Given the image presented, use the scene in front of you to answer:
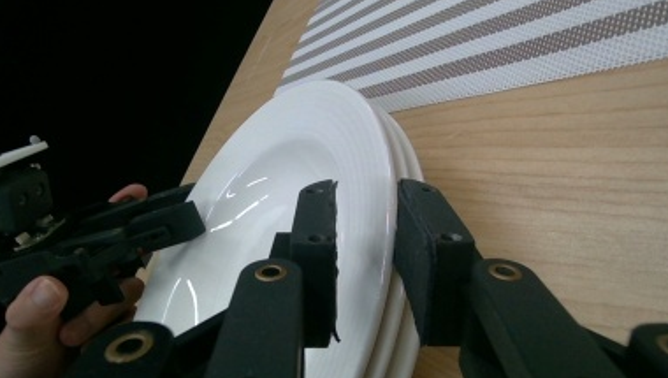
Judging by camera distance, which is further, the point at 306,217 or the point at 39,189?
the point at 39,189

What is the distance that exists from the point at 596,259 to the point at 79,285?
262mm

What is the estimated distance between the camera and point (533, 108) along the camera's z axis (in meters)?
0.157

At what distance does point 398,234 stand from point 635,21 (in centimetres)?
12.7

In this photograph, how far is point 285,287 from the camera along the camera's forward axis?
0.068 metres

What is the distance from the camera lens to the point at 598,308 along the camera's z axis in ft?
0.365

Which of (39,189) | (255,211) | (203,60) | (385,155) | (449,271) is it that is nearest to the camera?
(449,271)

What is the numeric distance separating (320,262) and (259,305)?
1.7 centimetres

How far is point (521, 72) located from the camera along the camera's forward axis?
169mm

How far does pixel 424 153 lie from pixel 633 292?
10.7cm

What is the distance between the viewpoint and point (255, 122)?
0.232m

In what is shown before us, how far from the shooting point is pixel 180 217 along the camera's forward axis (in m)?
0.234

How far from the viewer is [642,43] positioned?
0.135 m

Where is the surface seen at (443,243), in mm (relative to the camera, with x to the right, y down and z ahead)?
(22, 11, 75)

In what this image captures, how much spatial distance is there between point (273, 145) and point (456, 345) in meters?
0.160

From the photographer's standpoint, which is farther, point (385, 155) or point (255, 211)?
point (255, 211)

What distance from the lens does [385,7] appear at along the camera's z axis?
0.293 meters

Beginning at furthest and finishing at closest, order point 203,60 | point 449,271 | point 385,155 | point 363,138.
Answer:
point 203,60 > point 363,138 > point 385,155 > point 449,271

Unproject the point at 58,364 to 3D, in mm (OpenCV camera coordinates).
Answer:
(-176, 113, 242)

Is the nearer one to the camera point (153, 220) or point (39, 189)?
point (153, 220)

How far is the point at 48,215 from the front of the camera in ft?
0.906

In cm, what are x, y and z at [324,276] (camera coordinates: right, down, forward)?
(-0.2, 1.8, 7.7)

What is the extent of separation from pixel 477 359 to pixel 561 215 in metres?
0.082
